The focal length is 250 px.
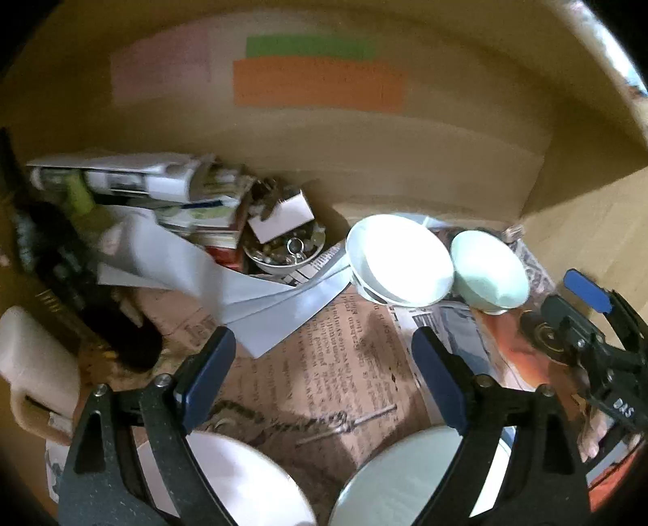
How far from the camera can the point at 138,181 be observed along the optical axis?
0.165m

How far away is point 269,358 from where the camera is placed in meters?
0.244

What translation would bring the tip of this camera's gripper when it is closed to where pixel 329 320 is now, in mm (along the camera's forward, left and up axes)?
(151, -7, -35)

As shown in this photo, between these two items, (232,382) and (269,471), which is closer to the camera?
(269,471)

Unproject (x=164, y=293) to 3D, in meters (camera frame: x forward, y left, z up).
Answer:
(0.214, 0.161, -0.033)

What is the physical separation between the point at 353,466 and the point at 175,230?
278 mm

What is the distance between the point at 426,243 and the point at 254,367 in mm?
269

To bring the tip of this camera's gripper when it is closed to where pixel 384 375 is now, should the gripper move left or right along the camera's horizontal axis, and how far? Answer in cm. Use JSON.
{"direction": "right", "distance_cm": 6.4}

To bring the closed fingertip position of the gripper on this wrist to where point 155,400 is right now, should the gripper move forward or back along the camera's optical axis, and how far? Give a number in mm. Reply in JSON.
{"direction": "back", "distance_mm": 73}

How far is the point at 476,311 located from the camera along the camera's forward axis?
0.969 feet

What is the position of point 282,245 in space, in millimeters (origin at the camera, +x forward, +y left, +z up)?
(298, 49, 18)

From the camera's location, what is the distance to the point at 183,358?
22.5 centimetres

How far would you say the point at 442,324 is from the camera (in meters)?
0.282

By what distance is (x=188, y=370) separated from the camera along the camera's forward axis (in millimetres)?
74

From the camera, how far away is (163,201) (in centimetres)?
19.7

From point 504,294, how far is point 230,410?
1.302 ft

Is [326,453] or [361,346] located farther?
[361,346]

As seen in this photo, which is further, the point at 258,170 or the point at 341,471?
the point at 258,170

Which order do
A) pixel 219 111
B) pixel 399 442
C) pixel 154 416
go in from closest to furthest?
pixel 154 416 < pixel 399 442 < pixel 219 111

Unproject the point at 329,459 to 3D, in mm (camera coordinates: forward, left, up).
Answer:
(170, -5, -178)

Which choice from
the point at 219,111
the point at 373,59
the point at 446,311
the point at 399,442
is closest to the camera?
the point at 399,442

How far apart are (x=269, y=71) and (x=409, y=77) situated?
0.549 ft

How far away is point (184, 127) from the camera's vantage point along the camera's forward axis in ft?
0.821

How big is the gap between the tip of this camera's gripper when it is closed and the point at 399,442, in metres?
0.133

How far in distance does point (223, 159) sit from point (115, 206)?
0.159 m

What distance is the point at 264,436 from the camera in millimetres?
182

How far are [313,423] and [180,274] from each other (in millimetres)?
192
